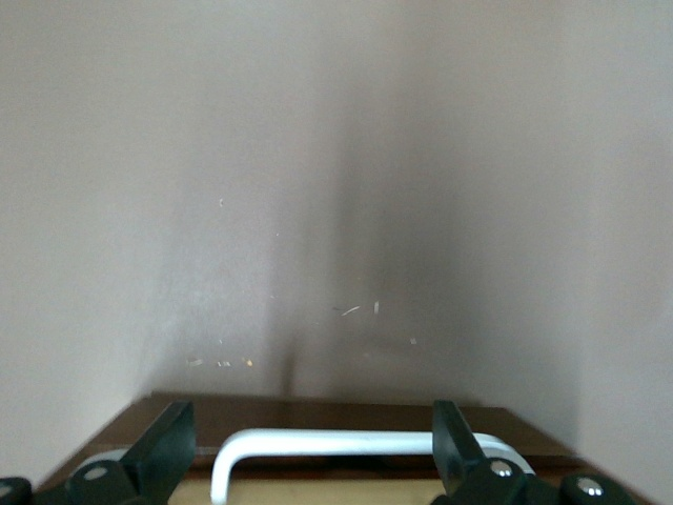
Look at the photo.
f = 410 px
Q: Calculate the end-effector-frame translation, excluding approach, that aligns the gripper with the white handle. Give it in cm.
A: 3.7 cm left; 3.7 cm down
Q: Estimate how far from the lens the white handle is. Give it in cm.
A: 21.0 cm
